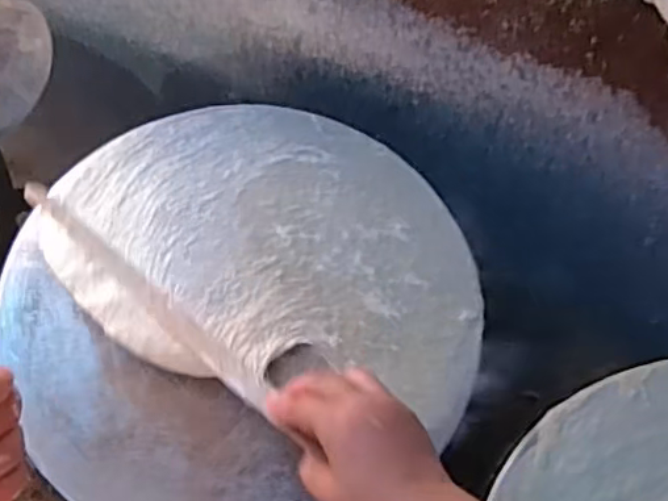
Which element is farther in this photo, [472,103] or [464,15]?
[472,103]

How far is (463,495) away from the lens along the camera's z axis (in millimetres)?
428

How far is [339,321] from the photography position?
57.2 centimetres

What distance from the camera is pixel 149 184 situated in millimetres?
622

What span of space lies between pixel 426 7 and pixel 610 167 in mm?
219

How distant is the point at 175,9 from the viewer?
74.8cm

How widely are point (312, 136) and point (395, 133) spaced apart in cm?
16.2

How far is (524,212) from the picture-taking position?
80.8cm

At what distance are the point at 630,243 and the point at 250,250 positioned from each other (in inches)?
15.49

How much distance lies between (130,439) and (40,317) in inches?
5.03

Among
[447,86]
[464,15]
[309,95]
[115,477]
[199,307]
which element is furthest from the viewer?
[309,95]

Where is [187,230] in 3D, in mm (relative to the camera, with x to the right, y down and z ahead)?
(-120, -16, 599)

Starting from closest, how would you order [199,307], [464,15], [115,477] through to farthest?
[115,477] → [199,307] → [464,15]

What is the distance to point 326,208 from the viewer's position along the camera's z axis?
61.8 cm

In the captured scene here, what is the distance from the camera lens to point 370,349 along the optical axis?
565 mm

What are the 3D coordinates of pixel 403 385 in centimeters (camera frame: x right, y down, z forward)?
(4.9, 10.0, 55.2)

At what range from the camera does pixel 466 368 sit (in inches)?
22.16

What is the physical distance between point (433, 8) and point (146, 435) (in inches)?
16.19

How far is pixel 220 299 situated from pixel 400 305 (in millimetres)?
139

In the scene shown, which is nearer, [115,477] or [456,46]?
[115,477]

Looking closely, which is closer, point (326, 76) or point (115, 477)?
point (115, 477)

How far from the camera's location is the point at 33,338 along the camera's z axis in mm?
554

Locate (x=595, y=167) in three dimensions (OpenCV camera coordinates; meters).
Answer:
(0.229, -0.071, 0.721)
